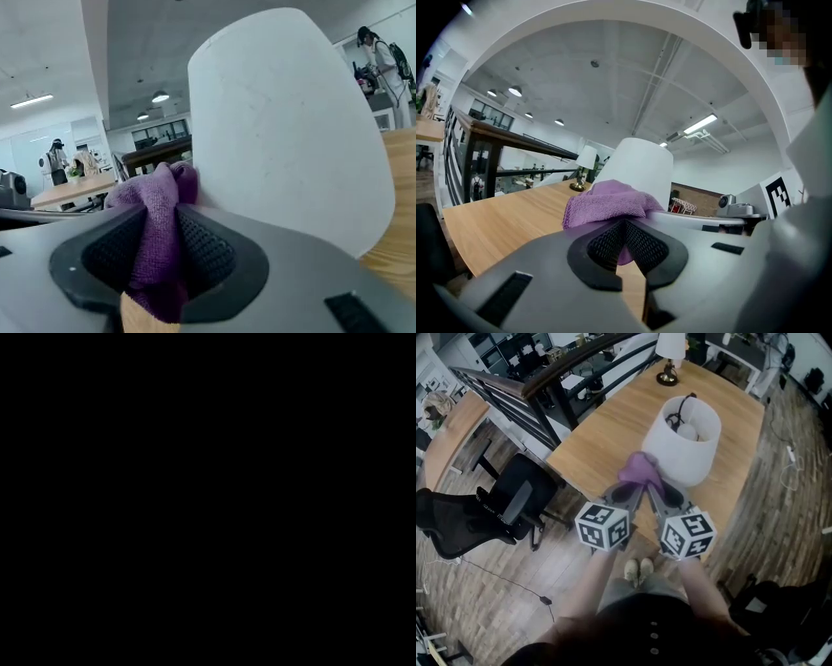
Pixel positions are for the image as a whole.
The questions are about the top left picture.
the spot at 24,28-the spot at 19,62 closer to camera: The spot at 24,28
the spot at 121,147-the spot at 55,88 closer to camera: The spot at 55,88
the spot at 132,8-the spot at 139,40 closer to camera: The spot at 132,8
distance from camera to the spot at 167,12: 2.26 m
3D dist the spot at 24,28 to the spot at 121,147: 5.72 m
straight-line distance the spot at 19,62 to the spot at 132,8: 3.17 m
